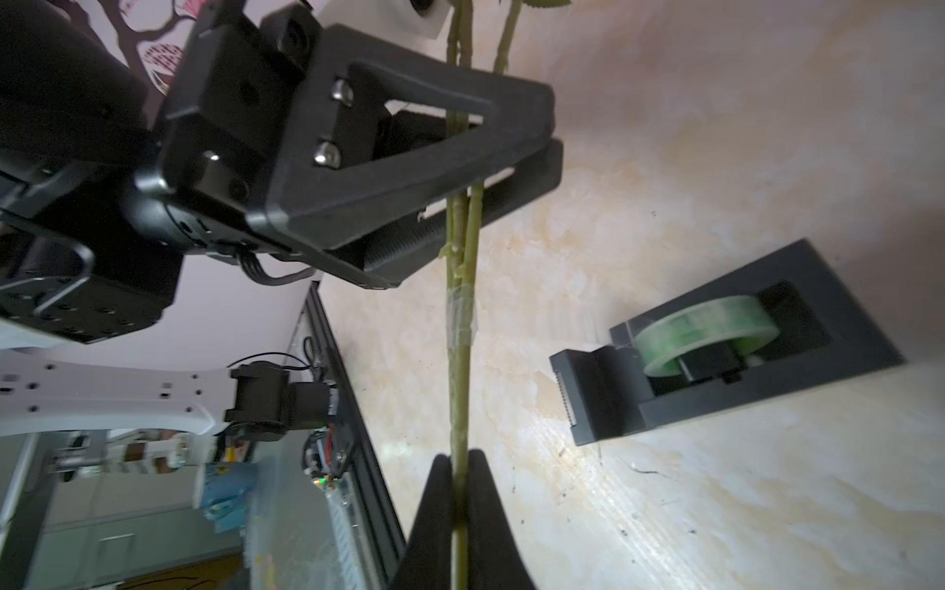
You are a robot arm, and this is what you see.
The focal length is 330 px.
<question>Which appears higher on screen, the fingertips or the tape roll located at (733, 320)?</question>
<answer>the tape roll located at (733, 320)</answer>
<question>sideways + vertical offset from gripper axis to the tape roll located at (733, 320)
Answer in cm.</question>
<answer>right: 9.8 centimetres and up: 2.4 centimetres</answer>
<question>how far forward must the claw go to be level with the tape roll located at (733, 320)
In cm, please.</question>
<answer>around 3.9 centimetres</answer>
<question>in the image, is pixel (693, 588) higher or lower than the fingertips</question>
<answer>lower</answer>
